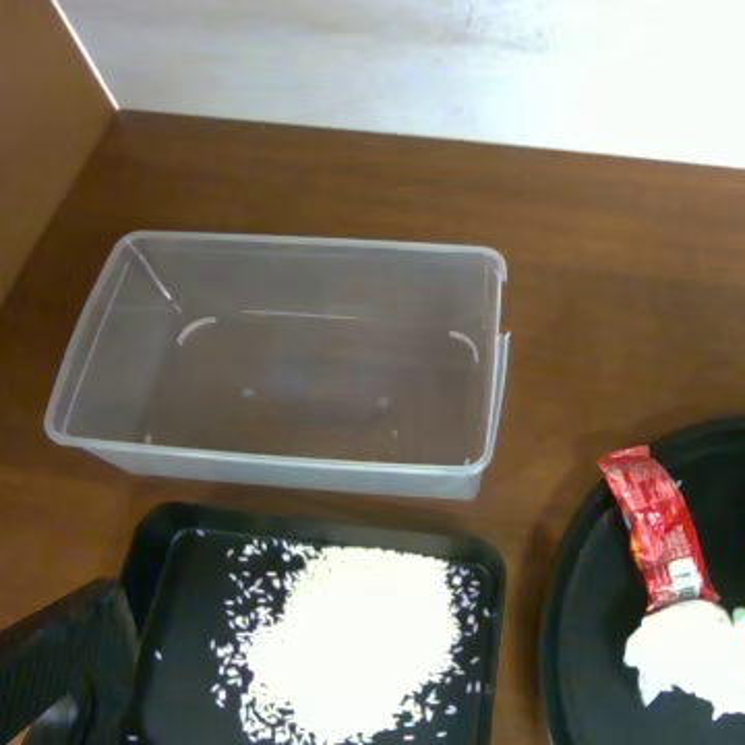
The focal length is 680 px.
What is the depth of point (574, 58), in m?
0.61
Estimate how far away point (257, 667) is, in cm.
47.2
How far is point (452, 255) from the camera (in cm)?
52.2
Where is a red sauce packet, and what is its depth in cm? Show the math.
Pixel: (663, 537)
Edges: (630, 448), (681, 599)
Size in the image = √((681 - 630)² + (599 - 448)²) = 159 px
Physical size ≈ 11.3 cm
Depth = focal length · physical size / size in the image = 680 · 11.3 / 159 = 48.3 cm
